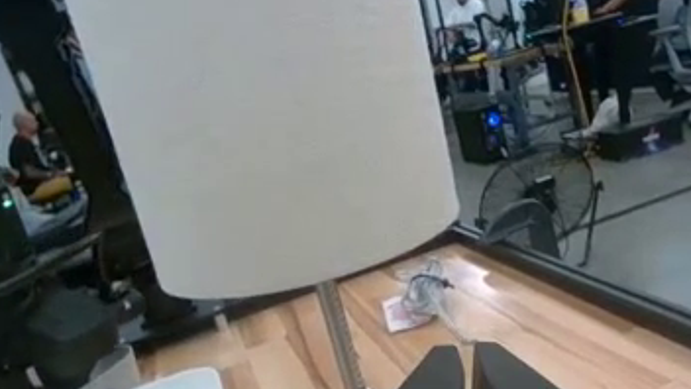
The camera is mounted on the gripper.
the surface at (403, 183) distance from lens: 27.0 centimeters
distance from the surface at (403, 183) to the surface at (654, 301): 33.3 centimeters
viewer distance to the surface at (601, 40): 483.4 centimeters
